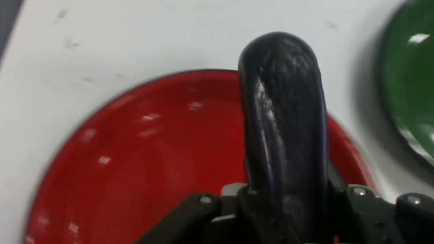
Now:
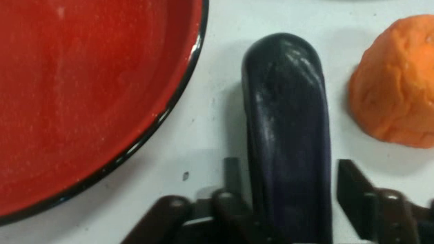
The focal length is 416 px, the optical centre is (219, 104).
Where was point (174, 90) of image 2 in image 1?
out of view
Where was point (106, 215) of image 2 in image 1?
out of view
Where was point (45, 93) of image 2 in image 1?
out of view
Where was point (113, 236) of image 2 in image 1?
out of view
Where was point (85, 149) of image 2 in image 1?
out of view
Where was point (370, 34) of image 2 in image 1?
out of view
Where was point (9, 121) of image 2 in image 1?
out of view
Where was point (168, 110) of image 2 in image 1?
out of view
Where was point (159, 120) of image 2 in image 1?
out of view
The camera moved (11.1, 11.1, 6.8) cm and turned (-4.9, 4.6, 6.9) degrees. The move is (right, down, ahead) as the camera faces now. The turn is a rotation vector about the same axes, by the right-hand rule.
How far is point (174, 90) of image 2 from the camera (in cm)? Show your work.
Match in image 1: out of view, so can't triangulate
Depth: about 20.4 cm
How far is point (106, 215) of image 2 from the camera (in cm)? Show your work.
Match in image 1: out of view, so can't triangulate
Depth: about 21.4 cm
